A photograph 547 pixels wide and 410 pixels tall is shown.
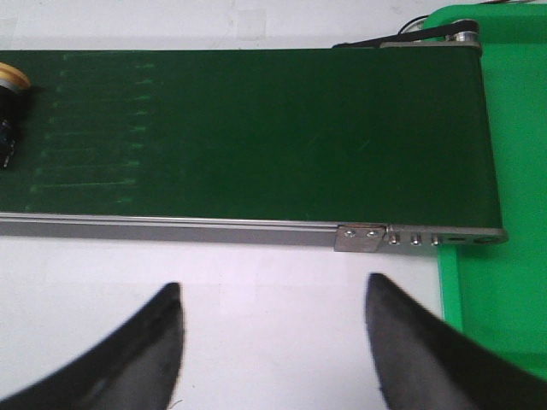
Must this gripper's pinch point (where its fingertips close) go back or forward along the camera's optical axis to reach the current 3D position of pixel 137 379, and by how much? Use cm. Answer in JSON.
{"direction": "back", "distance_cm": 2.8}

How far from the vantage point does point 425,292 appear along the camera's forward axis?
1.124ft

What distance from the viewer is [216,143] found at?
1.063 feet

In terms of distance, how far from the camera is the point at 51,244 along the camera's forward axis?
1.243 feet

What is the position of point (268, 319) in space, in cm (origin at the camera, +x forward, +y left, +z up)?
(34.4, 0.2, -10.1)

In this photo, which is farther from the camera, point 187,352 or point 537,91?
point 537,91

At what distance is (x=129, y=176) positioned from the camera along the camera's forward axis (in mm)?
319

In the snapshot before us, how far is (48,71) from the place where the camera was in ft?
1.168

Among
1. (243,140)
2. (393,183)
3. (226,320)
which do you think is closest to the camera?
(393,183)

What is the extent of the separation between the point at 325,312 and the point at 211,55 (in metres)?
0.232

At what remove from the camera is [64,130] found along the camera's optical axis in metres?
0.336

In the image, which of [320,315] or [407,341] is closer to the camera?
[407,341]

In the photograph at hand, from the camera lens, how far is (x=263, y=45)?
44.0 cm

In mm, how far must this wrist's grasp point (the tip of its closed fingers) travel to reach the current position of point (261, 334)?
238

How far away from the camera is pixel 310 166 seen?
31.2 centimetres

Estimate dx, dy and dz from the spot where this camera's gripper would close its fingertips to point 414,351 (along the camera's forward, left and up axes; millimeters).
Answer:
(-25, -28, -2)

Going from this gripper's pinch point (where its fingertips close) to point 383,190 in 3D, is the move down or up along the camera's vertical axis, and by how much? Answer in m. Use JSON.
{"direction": "up", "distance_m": 0.035}

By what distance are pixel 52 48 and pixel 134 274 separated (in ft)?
0.902

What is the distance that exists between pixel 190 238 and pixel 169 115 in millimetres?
109

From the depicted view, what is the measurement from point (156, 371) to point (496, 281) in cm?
31.6

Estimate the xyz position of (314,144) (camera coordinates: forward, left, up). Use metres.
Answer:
(0.318, -0.033, 0.038)

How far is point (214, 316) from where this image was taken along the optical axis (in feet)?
1.141

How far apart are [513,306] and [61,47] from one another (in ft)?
1.640

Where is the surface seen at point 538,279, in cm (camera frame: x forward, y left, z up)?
(33.6, -21.2, -6.7)

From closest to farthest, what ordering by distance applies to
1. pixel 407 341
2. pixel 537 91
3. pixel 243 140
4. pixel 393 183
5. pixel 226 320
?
pixel 407 341
pixel 393 183
pixel 243 140
pixel 226 320
pixel 537 91

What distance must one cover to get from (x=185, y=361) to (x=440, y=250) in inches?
8.60

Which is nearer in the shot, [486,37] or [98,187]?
[98,187]
